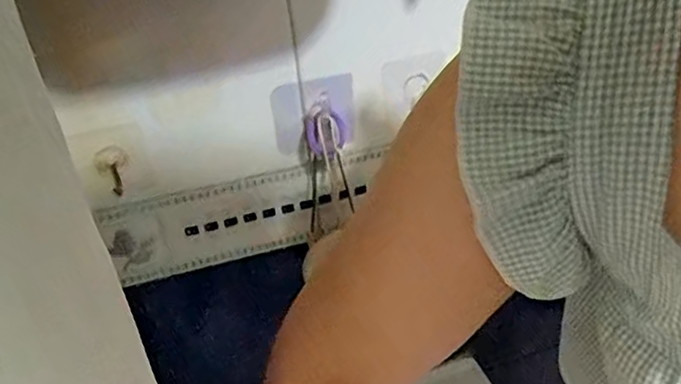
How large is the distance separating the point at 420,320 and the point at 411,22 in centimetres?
26.7

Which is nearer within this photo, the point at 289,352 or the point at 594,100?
the point at 594,100

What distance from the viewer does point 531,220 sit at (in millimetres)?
269

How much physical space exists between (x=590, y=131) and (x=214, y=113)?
0.310 m

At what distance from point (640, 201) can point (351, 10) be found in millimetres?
290

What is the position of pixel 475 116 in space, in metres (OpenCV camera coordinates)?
(0.060, -0.033, 0.260)

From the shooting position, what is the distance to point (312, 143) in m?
0.501

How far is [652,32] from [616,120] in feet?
0.117

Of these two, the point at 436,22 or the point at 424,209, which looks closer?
the point at 424,209

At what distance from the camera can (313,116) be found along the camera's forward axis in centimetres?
49.2

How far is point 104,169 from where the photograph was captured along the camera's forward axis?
1.520 ft

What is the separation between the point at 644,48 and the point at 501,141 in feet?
0.213

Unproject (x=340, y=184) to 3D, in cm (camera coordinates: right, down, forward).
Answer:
(0.0, -0.7, 53.4)

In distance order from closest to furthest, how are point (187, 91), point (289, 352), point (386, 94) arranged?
point (289, 352) < point (187, 91) < point (386, 94)

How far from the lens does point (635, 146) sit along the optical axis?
238mm

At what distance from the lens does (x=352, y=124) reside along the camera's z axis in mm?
510

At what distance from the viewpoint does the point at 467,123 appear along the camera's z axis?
261 mm

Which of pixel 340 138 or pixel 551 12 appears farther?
pixel 340 138

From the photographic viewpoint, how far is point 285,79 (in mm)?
481

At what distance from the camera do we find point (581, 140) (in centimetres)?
24.7

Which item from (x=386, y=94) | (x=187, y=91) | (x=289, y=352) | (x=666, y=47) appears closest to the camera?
(x=666, y=47)

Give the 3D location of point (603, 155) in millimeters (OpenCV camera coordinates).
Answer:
(110, -15, 246)

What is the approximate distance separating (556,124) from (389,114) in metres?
0.286
